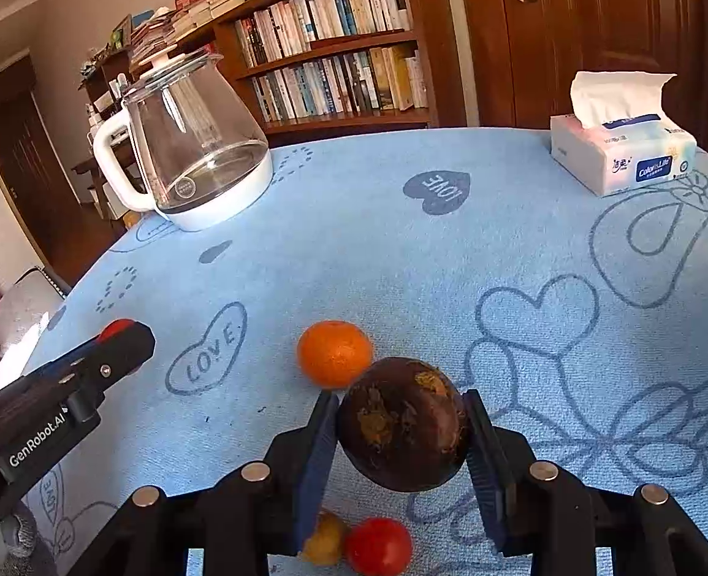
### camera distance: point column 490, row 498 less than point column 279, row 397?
yes

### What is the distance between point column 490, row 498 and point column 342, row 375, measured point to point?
12.2 cm

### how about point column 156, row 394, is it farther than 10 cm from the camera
yes

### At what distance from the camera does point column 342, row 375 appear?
18.8 cm

